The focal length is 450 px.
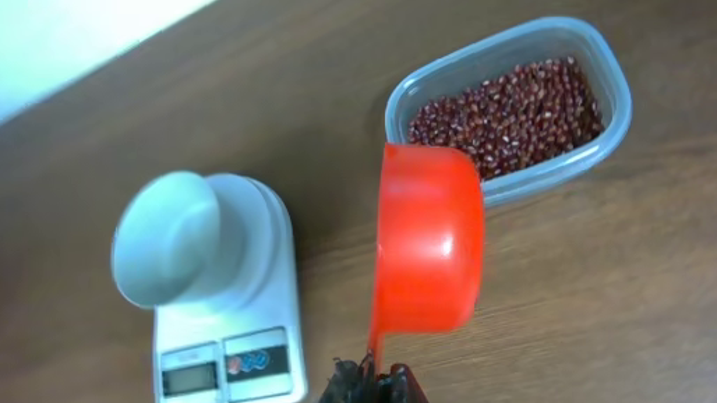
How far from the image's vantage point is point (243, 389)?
0.388 meters

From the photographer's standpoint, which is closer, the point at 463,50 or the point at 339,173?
the point at 463,50

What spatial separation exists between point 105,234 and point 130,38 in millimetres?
293

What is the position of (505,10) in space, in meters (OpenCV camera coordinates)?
(0.139, -0.180, 0.426)

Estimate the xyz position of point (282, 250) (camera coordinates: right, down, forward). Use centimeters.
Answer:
(-6.8, 4.4, 41.0)

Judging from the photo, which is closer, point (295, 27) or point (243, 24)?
point (295, 27)

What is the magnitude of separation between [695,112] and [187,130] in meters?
0.515

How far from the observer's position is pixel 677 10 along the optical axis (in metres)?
0.356

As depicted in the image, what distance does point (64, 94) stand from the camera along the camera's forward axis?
71.6cm

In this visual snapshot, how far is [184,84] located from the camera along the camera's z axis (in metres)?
0.595

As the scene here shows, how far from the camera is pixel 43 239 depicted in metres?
0.613

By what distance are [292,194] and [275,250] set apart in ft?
0.237

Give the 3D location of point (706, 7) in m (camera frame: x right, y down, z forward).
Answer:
(0.275, -0.153, 0.347)

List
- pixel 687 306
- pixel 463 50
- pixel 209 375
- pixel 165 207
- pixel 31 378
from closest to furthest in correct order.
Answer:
pixel 687 306, pixel 463 50, pixel 209 375, pixel 165 207, pixel 31 378

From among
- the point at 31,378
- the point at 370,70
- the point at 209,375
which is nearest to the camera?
the point at 209,375

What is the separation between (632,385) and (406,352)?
15.9 centimetres

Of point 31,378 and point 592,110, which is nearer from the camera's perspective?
point 592,110

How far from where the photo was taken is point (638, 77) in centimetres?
35.0

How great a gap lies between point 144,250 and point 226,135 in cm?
16.4

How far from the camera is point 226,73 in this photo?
22.35 inches

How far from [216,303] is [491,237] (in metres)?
0.243

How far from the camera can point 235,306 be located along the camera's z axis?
0.400m

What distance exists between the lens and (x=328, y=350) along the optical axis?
38.3cm
